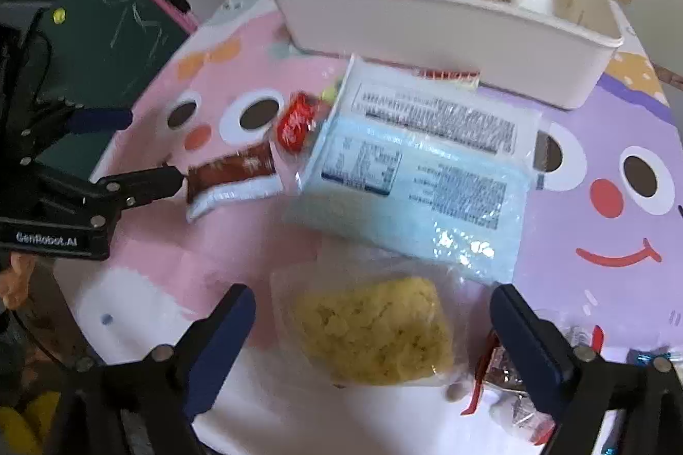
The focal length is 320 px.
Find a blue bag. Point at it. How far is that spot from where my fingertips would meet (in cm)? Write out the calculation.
Where the fingertips would meet: at (375, 286), depth ≈ 12.9 cm
Blue bag: at (412, 174), depth ≈ 18.4 cm
Ahead = object depth - fingertip depth = 18.4 - 12.9 = 5.5 cm
Right of the fingertips ≈ 2.3 cm
Down from the fingertips ≈ -5.1 cm
Straight-line distance = √(ahead² + right² + down²) = √(5.5² + 2.3² + (-5.1)²) = 7.8 cm
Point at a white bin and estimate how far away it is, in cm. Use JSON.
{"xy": [448, 25], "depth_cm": 20.7}
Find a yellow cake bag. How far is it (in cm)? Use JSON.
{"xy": [376, 333], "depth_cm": 14.6}
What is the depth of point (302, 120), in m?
0.218
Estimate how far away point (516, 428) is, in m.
0.135
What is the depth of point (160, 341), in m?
0.185
